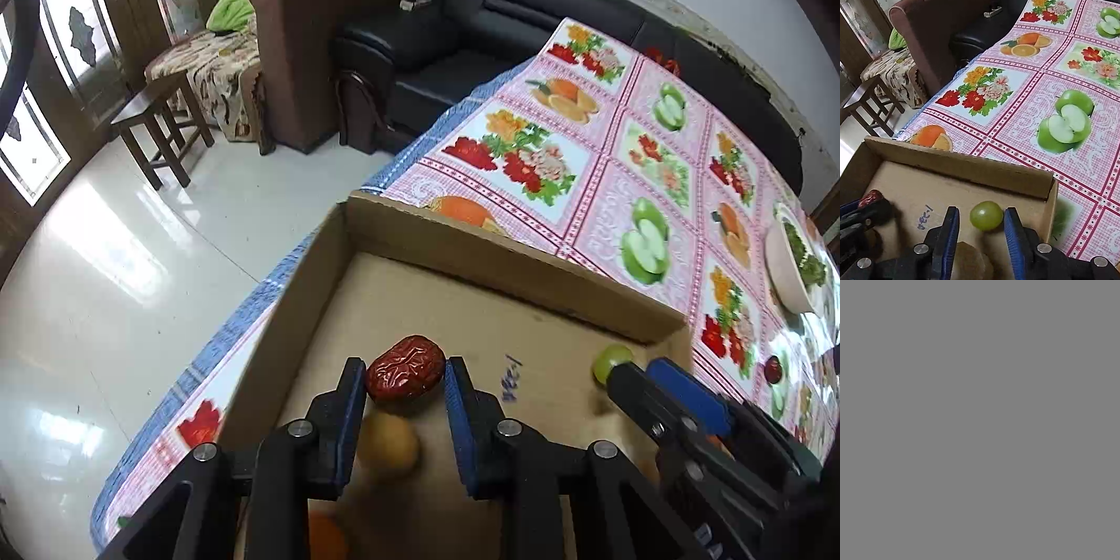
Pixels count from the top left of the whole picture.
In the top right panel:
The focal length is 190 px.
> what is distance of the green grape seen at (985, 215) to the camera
13 centimetres
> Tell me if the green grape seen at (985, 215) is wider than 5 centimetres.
Nope
